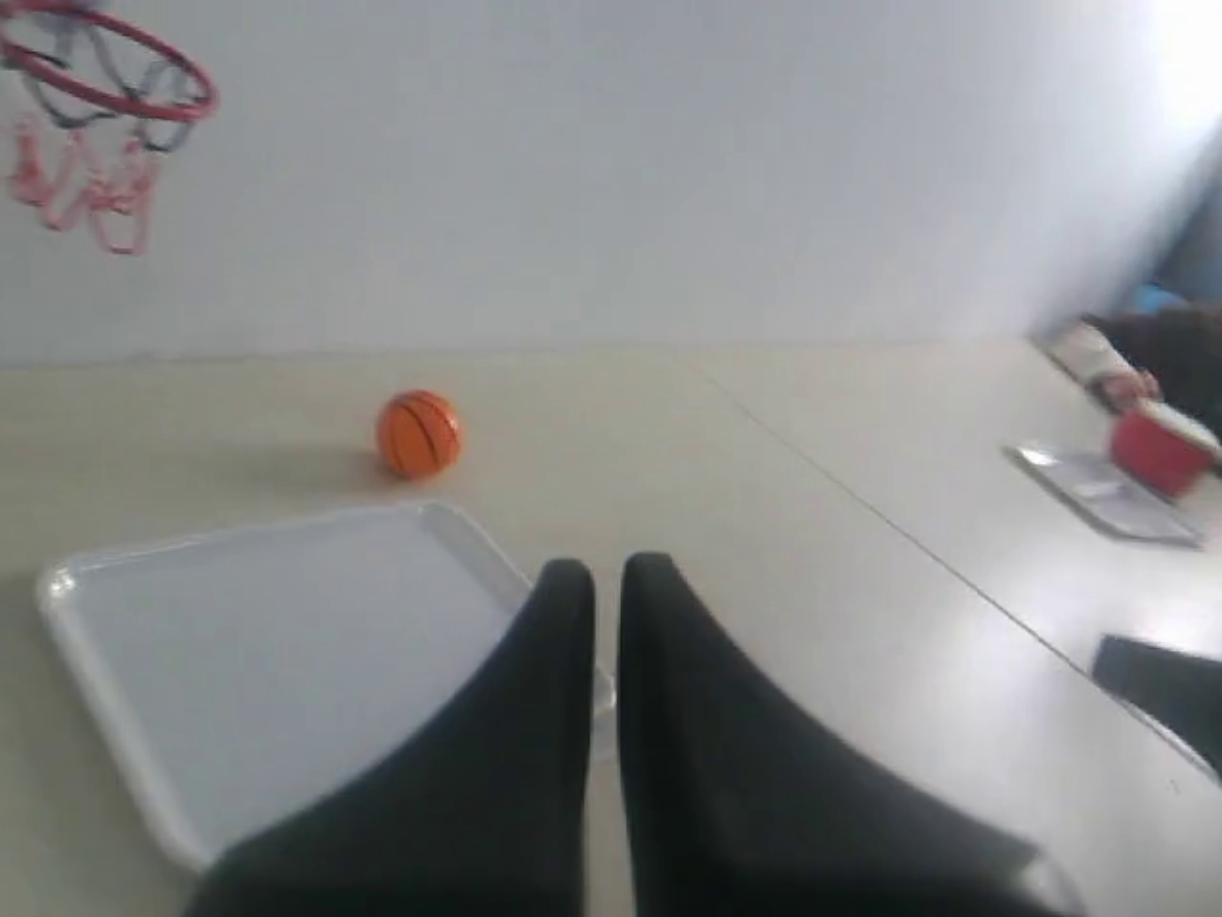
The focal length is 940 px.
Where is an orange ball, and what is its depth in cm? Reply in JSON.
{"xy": [419, 434], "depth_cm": 64.0}
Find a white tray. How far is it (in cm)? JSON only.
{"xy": [231, 631], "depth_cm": 48.4}
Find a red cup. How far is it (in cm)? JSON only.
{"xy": [1161, 449], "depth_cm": 135.4}
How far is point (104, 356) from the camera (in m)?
0.637
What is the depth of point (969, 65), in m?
1.149
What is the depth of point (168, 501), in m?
0.550
